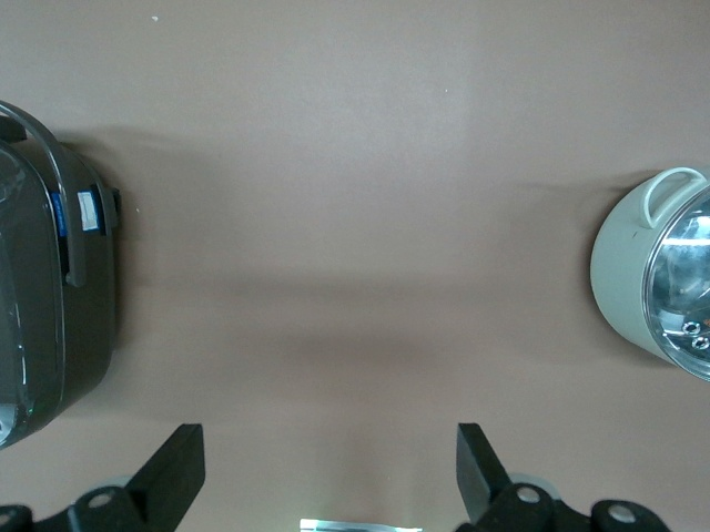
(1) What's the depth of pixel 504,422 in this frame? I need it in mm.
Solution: Approx. 625 millimetres.
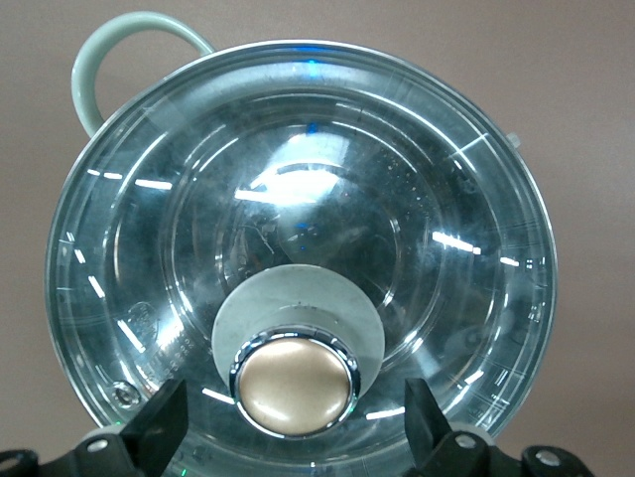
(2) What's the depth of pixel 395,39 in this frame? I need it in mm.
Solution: Approx. 279 millimetres.
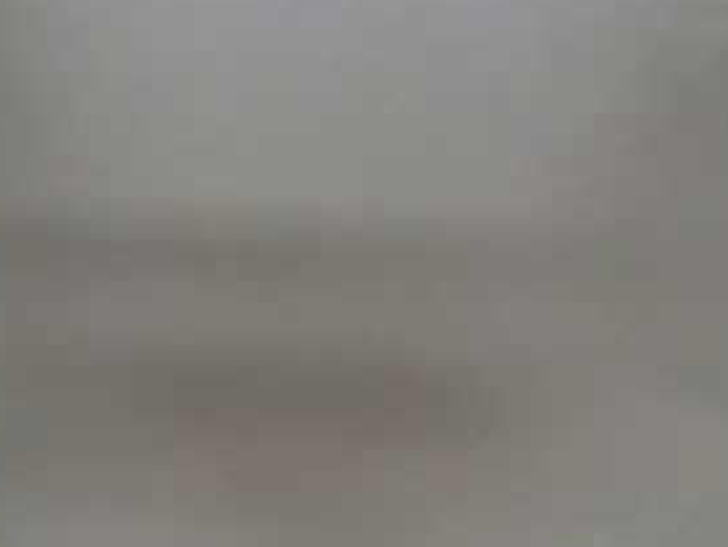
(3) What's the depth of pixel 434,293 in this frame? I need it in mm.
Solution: Approx. 601 millimetres.
